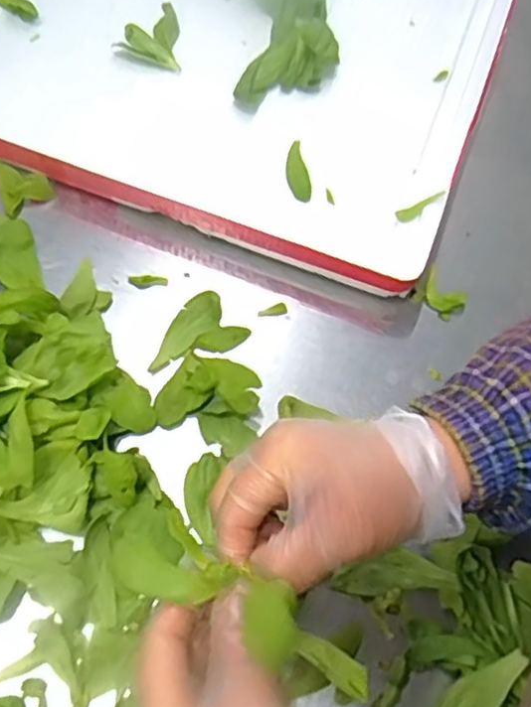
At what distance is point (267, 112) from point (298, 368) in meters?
0.238

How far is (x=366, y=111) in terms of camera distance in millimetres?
591

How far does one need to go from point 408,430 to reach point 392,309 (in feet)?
0.745

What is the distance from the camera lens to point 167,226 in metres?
0.555

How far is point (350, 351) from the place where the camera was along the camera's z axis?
0.523m

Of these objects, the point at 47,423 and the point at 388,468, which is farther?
the point at 47,423

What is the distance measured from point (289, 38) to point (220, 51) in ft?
0.210

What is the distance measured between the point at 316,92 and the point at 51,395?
34.2 cm

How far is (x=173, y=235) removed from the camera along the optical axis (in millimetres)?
561

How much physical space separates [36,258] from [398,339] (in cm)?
28.7

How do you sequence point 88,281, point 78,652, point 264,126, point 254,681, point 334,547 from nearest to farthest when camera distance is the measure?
point 254,681 → point 334,547 → point 78,652 → point 88,281 → point 264,126

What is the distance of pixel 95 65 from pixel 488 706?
1.836 ft

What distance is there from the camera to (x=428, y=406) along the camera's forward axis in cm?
34.3

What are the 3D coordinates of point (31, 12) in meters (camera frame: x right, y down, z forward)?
(-0.207, -0.302, 0.590)

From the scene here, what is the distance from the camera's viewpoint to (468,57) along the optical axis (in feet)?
2.029

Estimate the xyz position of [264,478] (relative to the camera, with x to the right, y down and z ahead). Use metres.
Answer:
(-0.001, 0.057, 0.315)

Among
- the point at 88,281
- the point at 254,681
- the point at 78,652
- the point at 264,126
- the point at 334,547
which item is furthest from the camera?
the point at 264,126

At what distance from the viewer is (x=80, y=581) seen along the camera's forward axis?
1.389ft

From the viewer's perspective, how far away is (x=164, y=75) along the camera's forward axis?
1.944ft

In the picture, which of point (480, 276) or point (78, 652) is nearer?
point (78, 652)

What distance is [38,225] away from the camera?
549 mm

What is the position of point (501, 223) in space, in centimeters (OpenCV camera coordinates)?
(19.1, -10.6, 57.8)

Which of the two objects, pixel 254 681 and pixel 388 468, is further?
pixel 388 468
